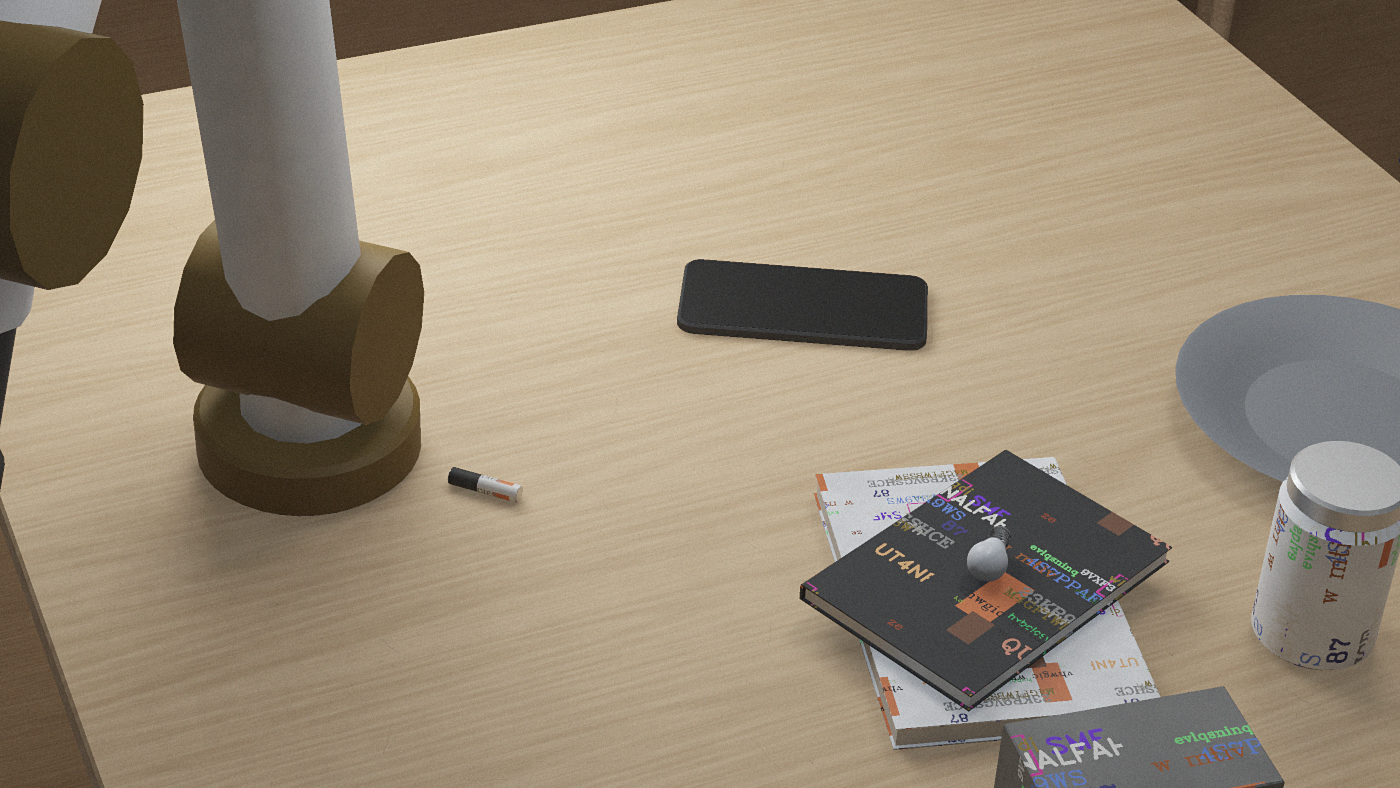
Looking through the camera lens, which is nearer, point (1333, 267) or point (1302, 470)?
point (1302, 470)

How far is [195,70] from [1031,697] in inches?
21.49

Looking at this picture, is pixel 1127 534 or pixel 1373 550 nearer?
pixel 1373 550

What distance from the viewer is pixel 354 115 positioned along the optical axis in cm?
181.9

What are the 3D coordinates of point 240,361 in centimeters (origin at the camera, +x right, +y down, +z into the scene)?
(-25.7, -1.8, 141.5)

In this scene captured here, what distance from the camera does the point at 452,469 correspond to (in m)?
1.481

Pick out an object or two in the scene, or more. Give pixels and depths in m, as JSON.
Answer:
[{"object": "jar", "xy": [1330, 556], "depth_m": 1.333}, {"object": "bulb", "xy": [990, 555], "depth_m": 1.381}]

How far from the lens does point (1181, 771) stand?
1219 millimetres

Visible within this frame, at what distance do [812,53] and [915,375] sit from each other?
16.22 inches

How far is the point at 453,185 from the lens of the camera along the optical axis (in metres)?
1.749

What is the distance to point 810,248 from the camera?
1.703 m

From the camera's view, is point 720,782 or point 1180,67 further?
point 1180,67

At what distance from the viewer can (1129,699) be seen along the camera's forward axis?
4.397ft

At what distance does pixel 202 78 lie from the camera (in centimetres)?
129.9

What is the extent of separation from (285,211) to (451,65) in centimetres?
55.6

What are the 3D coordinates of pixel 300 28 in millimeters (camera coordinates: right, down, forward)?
(-202, -185, 1279)

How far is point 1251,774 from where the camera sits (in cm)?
121.9

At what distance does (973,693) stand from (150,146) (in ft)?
2.526
